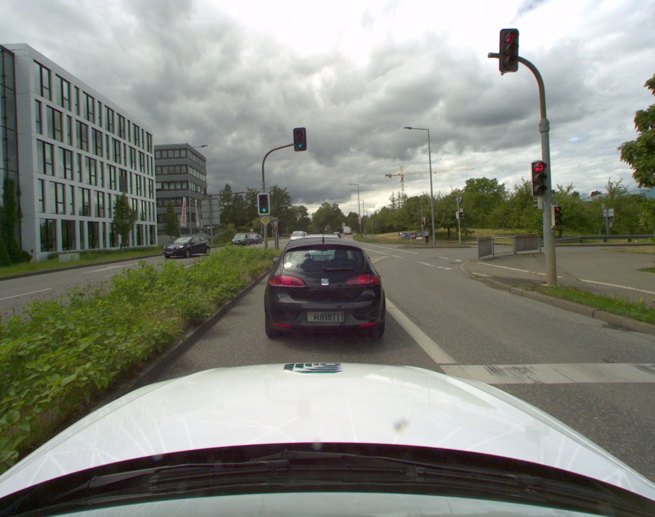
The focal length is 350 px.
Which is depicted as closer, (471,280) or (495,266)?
(471,280)

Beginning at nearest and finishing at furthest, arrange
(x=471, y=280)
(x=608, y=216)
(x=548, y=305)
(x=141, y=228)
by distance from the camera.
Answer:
(x=548, y=305) < (x=471, y=280) < (x=608, y=216) < (x=141, y=228)

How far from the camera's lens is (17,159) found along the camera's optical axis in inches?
1108

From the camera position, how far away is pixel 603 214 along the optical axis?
49.8 m

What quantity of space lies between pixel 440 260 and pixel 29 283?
17.1 metres

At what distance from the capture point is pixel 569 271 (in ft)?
41.6

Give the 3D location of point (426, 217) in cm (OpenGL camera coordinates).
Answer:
(1249, 531, -4571)

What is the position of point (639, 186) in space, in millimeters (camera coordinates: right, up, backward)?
(16488, 3839, -19433)

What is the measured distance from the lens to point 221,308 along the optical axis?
20.7 feet

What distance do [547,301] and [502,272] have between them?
4.97 meters

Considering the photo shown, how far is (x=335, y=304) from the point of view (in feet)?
15.4

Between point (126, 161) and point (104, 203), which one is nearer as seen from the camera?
point (104, 203)

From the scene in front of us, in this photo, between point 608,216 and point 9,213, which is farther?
point 608,216

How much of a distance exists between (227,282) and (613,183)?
200 feet

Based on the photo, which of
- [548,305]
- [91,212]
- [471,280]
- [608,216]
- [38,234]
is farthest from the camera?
[608,216]

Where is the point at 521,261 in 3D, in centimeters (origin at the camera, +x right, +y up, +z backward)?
(850, -6, -1608)

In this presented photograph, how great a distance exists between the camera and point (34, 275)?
45.1 feet

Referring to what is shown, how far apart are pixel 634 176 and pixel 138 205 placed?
169 feet

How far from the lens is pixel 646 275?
1136 cm

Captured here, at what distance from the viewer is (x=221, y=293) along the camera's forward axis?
6771 millimetres

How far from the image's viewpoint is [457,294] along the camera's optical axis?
8.64 metres

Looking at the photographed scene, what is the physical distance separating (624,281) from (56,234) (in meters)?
39.9

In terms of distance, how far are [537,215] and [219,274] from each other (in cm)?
4674
